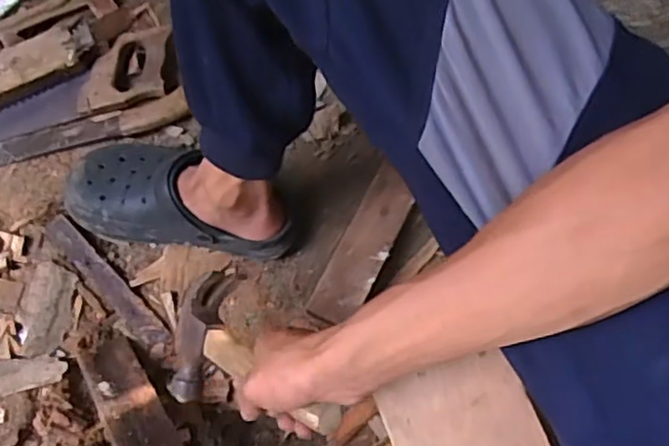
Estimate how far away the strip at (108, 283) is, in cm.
79.8
